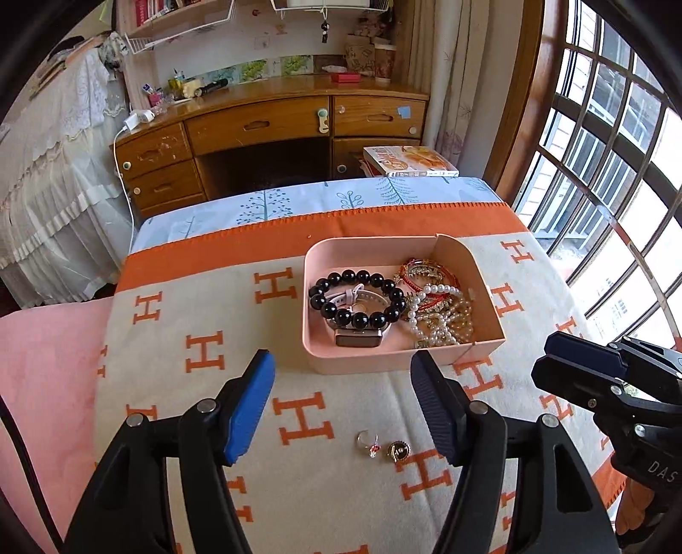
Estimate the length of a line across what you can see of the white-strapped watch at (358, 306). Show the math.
Real span ≈ 6.3 cm
Endpoints: (358, 284), (358, 347)
Apparent span = 347 − 284 = 63 px
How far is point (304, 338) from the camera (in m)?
0.202
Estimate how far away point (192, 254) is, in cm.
31.7
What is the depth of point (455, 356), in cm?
21.6
